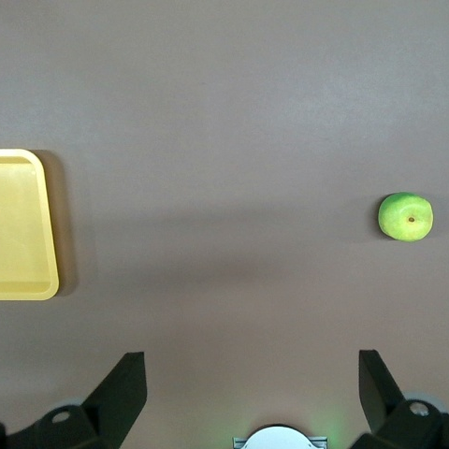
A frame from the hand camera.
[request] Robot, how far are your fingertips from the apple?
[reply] 44.4 cm
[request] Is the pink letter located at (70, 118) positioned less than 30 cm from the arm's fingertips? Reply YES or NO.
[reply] not in the image
